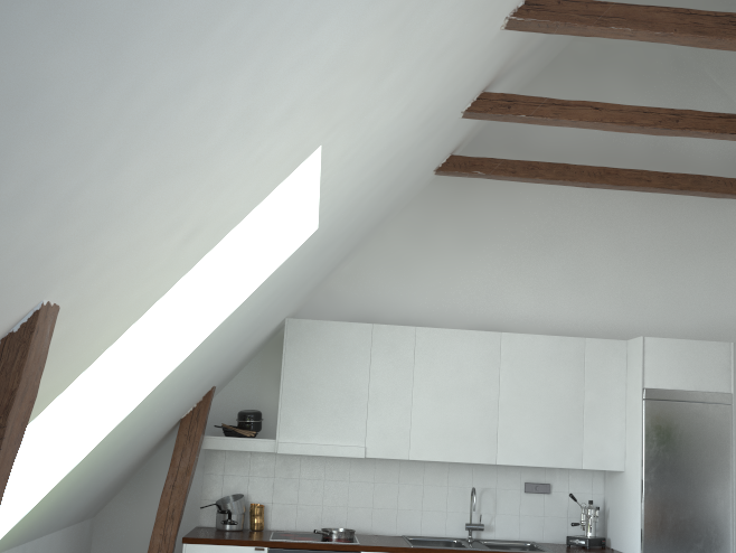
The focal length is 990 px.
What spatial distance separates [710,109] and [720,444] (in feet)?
9.03

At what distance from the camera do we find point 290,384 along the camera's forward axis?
22.2ft

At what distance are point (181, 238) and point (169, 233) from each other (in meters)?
0.16

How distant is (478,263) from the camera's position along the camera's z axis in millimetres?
7437

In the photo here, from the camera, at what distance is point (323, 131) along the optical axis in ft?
11.0

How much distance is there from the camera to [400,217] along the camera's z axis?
24.5 ft

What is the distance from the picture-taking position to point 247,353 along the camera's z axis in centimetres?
668

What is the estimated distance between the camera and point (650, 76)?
7.75 meters

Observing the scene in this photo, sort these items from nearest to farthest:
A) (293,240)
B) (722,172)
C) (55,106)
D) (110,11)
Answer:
(110,11), (55,106), (293,240), (722,172)

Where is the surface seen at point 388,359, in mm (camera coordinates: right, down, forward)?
(144, 571, 6823)

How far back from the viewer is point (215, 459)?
7105 mm

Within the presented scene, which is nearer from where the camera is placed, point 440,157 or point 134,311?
point 134,311

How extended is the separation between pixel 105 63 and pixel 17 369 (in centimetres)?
98

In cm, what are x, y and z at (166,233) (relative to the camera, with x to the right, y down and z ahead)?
(-56, -12, 278)

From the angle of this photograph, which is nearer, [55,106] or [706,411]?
[55,106]

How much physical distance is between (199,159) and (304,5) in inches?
19.9

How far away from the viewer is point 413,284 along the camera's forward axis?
7387 mm

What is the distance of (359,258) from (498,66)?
7.47ft

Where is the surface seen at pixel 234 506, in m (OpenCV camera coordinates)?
(-0.91, 1.56, 6.84)

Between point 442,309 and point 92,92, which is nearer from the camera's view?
point 92,92

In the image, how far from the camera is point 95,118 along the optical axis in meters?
1.81

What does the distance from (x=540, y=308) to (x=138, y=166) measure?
5.55 metres

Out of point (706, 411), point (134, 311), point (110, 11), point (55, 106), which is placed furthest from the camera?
point (706, 411)
